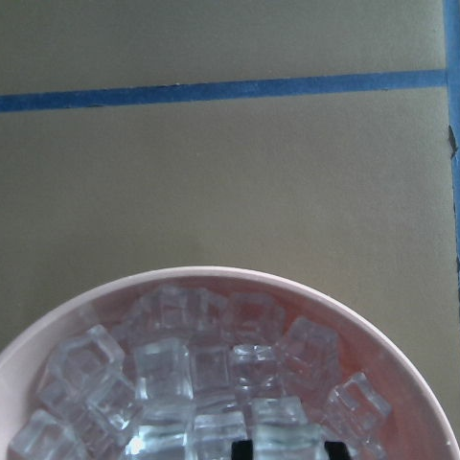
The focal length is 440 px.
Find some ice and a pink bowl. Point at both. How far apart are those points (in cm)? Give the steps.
Ice: pixel (253, 318), depth: about 21.2 cm
Pink bowl: pixel (417, 433), depth: about 18.9 cm
Difference in the image plane: about 8.3 cm
Depth difference = 21.2 - 18.9 = 2.3 cm
Distance = sqrt(difference in the image plane^2 + depth difference^2) = sqrt(8.3^2 + 2.3^2) = 8.6 cm
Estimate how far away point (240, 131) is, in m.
0.264
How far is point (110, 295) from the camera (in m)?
0.173
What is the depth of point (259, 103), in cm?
26.4
